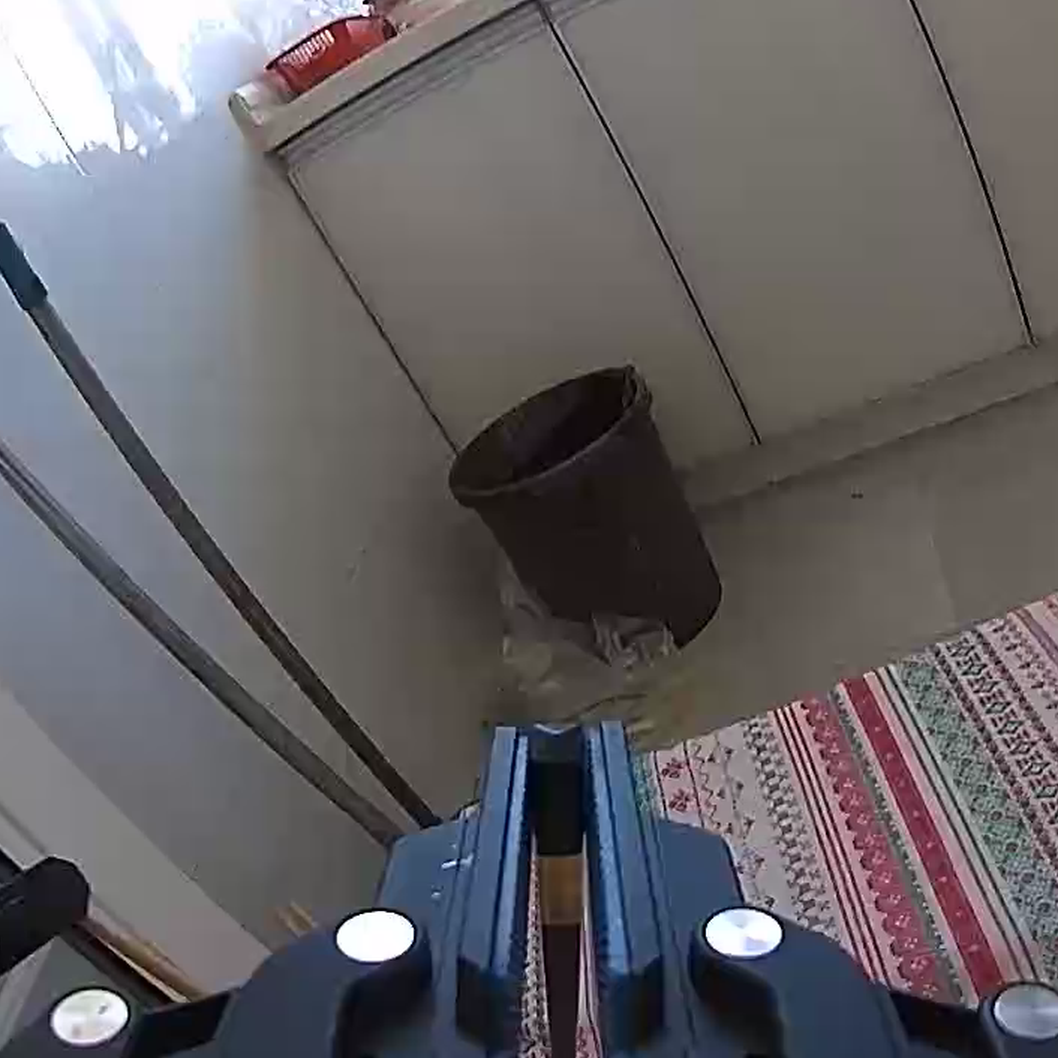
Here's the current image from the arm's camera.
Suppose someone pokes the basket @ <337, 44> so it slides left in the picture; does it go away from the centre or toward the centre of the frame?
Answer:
Away from the centre.
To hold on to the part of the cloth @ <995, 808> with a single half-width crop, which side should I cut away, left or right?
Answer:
Left.
